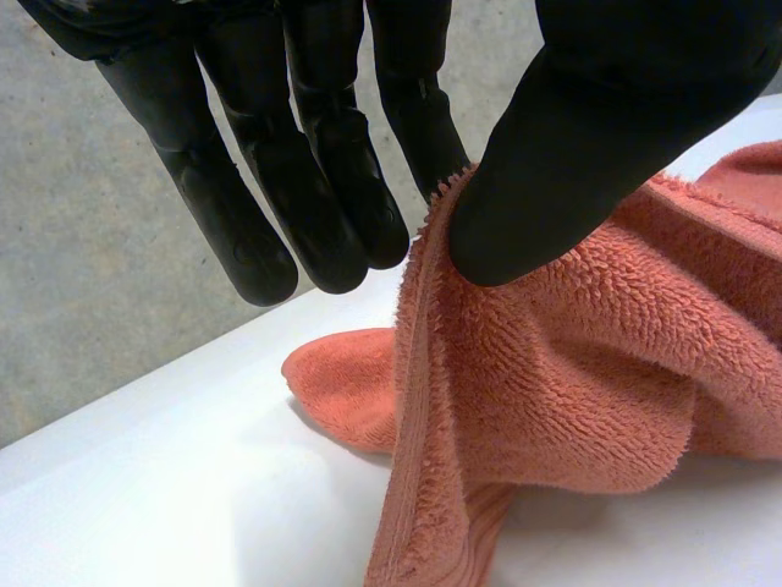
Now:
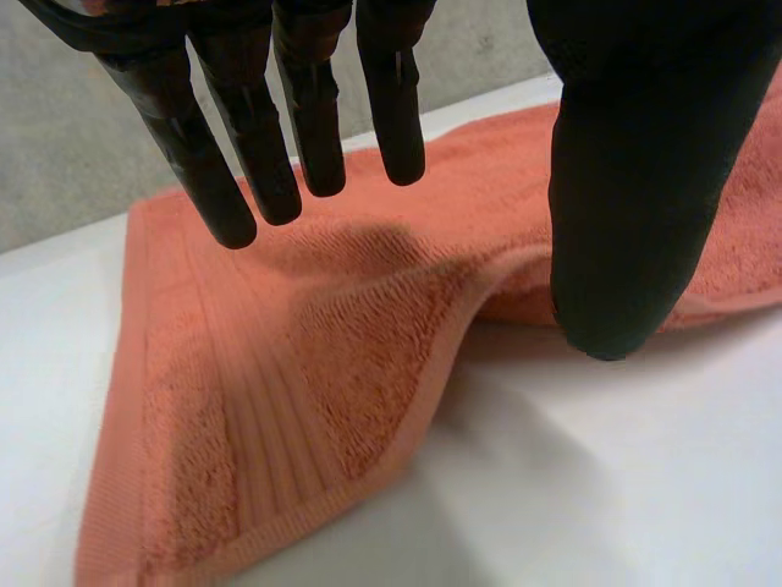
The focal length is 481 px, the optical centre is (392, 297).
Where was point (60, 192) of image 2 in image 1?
[73, 370]
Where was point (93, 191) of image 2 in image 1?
[105, 363]
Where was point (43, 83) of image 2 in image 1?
[54, 272]
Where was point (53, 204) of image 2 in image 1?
[66, 383]
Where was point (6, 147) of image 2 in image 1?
[20, 336]
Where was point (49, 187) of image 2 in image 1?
[62, 367]
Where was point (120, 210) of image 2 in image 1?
[134, 377]
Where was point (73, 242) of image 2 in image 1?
[89, 424]
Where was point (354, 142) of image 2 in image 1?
hidden
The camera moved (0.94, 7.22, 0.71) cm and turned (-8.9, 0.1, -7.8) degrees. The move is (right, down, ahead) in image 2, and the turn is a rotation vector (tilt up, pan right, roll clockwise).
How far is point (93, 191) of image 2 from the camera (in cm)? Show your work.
Match in image 1: (105, 363)
Lens distortion: small
Without the rotation = (105, 363) rotated by (8.9, -0.1, 7.8) degrees = (103, 249)
Parallax in y = 249 - 191 = 58 px
Pixels from centre = 249 - 297 = -48 px
Depth = (focal length × move down - pixels from centre × move ahead) / parallax = (481 × 7.22 - (-48) × 0.71) / 58 = (3472.82 - (-34.08)) / 58 = 3506.9 / 58 = 60.5 cm
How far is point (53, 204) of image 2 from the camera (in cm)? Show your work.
Match in image 1: (66, 383)
Lens distortion: small
Without the rotation = (66, 383) rotated by (8.9, -0.1, 7.8) degrees = (64, 263)
Parallax in y = 263 - 204 = 59 px
Pixels from centre = 263 - 297 = -34 px
Depth = (focal length × move down - pixels from centre × move ahead) / parallax = (481 × 7.22 - (-34) × 0.71) / 59 = (3472.82 - (-24.14)) / 59 = 3496.96 / 59 = 59.3 cm
